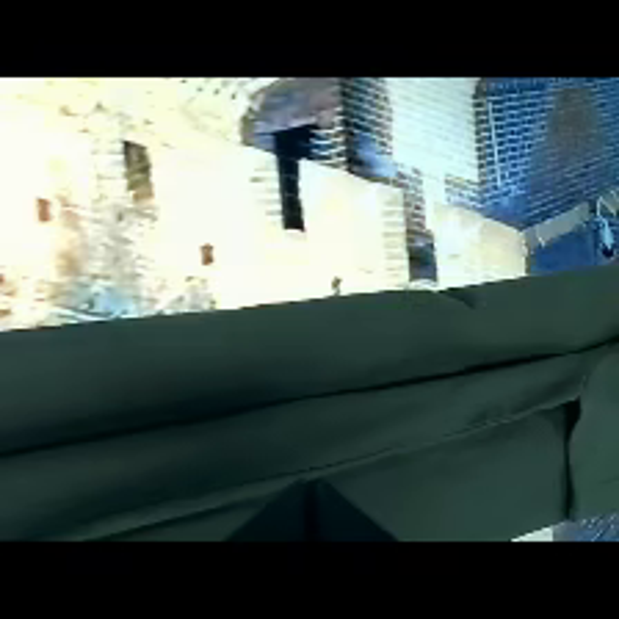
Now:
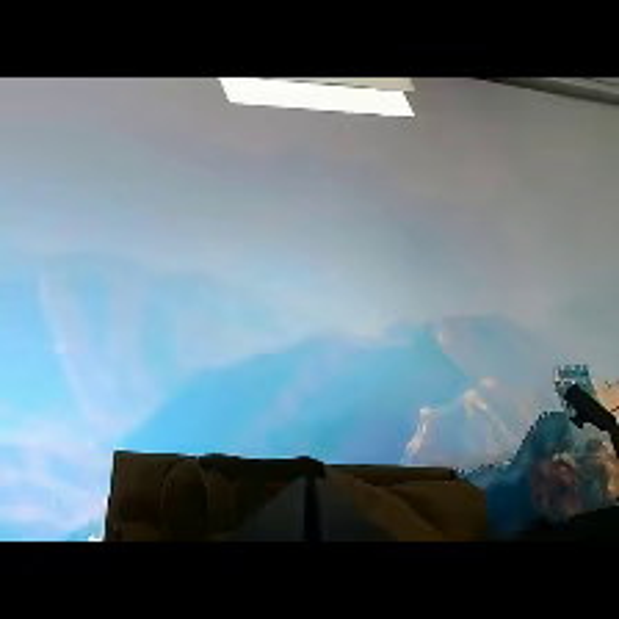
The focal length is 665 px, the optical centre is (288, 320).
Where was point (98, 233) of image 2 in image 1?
out of view
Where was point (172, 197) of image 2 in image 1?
out of view
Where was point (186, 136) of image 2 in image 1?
out of view
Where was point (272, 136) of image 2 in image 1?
out of view
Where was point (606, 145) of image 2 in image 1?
out of view
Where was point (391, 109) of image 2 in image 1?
out of view
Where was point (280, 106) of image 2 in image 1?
out of view
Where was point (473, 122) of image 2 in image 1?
out of view
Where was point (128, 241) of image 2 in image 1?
out of view
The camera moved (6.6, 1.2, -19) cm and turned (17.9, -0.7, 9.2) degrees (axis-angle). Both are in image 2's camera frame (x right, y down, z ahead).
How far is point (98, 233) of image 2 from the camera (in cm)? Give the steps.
Same point in image 1: out of view, so can't triangulate
Depth ≈ 53.4 cm
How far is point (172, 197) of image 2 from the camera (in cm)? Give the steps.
Same point in image 1: out of view, so can't triangulate
Depth ≈ 57.7 cm
